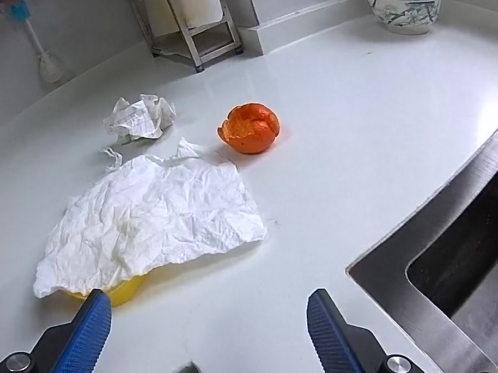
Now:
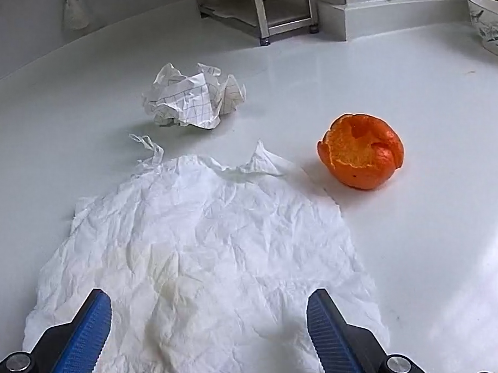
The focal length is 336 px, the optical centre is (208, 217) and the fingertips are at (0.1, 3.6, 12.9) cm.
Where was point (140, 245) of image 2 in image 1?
[107, 208]
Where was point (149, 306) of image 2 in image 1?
[113, 239]
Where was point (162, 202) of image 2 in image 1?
[121, 185]
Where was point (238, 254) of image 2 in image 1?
[168, 203]
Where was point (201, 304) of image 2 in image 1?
[142, 228]
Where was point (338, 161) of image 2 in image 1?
[230, 136]
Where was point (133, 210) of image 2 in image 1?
[103, 193]
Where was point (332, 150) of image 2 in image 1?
[226, 130]
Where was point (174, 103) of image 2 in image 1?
[125, 123]
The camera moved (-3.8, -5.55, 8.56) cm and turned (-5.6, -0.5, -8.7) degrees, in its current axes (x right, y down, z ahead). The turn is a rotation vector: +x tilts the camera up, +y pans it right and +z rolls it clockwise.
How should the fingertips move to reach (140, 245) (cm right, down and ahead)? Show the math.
Match in image 1: (107, 208)
Lens distortion: small
With the camera's turn undone = (107, 208) rotated by (5.6, 0.5, 8.7) degrees = (114, 160)
Disparity in y = 160 - 245 = -85 px
Pixels from centre = 160 - 217 = -57 px
Depth = (focal length × move down - pixels from centre × move ahead) / disparity = (336 × (-5.55) - (-57) × 8.56) / (-85) = (-1864.8 - (-487.92)) / (-85) = -1376.88 / (-85) = 16.2 cm
Right of the camera = (x - centre x) × depth / focal length = (140 - 208) × 16.2 / 336 = -3.3 cm
Down from the camera = (y - centre y) × depth / focal length = (245 - 217) × 16.2 / 336 = 1.3 cm
From the fingertips = (right, down, depth) - fingertips = (-3.3, 1.3, 16.2) - (0.1, 3.6, 12.9) = (-3.4, -2.3, 3.3) cm
Between the fingers? no
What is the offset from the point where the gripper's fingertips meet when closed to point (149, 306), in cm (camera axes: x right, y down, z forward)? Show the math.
Match in image 1: (113, 239)
Lens distortion: small
With the camera's turn undone = (113, 239) rotated by (5.6, 0.5, 8.7) degrees = (116, 192)
Disparity in y = 192 - 306 = -114 px
Pixels from centre = 192 - 217 = -25 px
Depth = (focal length × move down - pixels from centre × move ahead) / disparity = (336 × (-5.55) - (-25) × 8.56) / (-114) = (-1864.8 - (-214)) / (-114) = -1650.8 / (-114) = 14.5 cm
Right of the camera ≈ -2.7 cm
Down from the camera ≈ 4.0 cm
From the fingertips = (right, down, depth) - fingertips = (-2.7, 4.0, 14.5) - (0.1, 3.6, 12.9) = (-2.8, 0.4, 1.6) cm
Between the fingers? maybe
